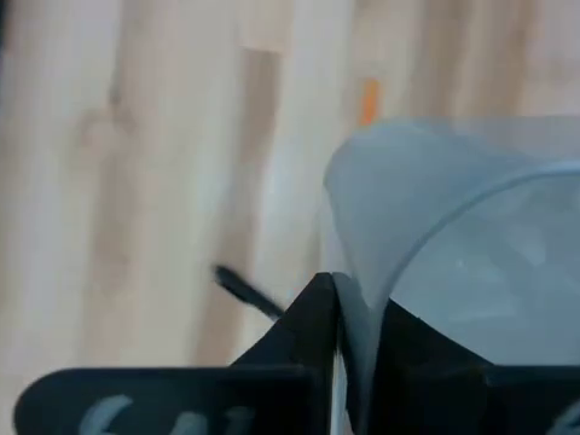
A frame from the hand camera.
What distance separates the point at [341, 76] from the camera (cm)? around 29.2 cm
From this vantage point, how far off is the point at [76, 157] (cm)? around 31.1 cm
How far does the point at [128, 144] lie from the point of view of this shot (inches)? around 12.1 in
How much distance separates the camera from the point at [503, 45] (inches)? around 11.0 in
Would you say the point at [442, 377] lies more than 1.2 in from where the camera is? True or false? true
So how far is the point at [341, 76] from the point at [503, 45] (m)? around 0.119 m
